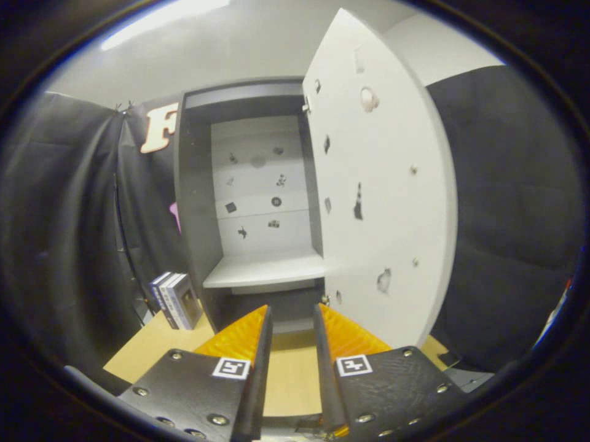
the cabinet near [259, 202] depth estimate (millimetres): 730
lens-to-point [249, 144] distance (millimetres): 709
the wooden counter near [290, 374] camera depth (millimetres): 401
